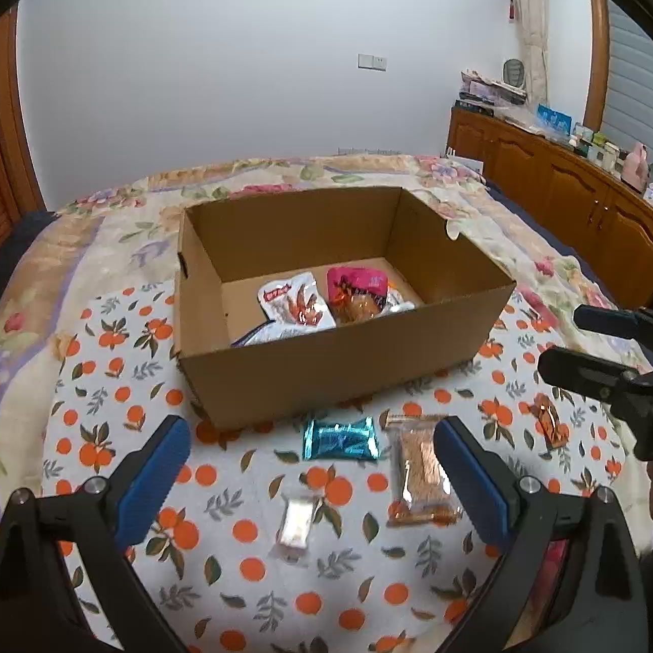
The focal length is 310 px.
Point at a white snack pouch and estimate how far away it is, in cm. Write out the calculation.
Location: (292, 301)
Edge pixels: (271, 318), (320, 296)
Size in the image = √((320 − 271)² + (318 − 296)²) = 54 px
Physical size ≈ 6.8 cm
Depth = focal length × physical size / size in the image = 310 × 6.8 / 54 = 39.0 cm
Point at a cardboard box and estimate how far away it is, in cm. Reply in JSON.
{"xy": [239, 244], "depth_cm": 39.7}
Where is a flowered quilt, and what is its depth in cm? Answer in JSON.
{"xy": [110, 244], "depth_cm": 54.3}
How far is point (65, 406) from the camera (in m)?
0.274
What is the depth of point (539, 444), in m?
0.268
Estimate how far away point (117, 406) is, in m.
0.286
